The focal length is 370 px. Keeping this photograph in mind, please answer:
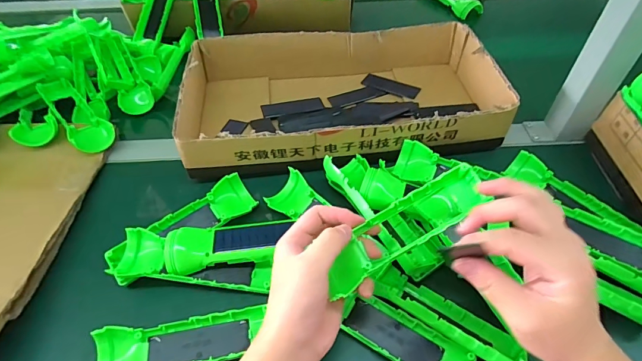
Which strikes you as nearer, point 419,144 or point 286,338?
point 286,338

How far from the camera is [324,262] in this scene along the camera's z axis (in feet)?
0.952

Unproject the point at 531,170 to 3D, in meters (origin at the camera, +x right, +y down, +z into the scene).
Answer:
(0.261, -0.013, 0.456)

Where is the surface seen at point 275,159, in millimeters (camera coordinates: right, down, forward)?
(-54, -25, 449)

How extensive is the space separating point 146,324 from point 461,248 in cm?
33.1

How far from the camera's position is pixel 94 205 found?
18.10 inches

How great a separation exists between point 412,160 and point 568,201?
0.622ft

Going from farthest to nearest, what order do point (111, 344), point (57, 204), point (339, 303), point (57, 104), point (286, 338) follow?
point (57, 104) > point (57, 204) > point (111, 344) > point (339, 303) > point (286, 338)

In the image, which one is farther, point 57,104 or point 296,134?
point 57,104

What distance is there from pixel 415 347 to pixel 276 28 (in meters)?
0.582

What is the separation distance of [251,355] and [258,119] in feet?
1.114

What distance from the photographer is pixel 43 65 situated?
21.86 inches

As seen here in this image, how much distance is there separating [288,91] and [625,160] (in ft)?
1.485

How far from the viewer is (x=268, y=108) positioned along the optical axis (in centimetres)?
55.7

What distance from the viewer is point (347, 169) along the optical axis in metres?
0.463

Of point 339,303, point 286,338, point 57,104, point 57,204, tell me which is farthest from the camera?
point 57,104

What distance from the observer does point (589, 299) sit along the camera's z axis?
25.3 centimetres

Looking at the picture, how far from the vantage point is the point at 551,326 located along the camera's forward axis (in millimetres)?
247

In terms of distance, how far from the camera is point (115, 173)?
49.2cm

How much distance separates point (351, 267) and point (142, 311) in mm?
240

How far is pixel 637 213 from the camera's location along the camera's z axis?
1.361 ft

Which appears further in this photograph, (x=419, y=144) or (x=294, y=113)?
(x=294, y=113)

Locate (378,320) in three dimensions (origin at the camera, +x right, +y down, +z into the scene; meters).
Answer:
(0.056, 0.134, 0.357)
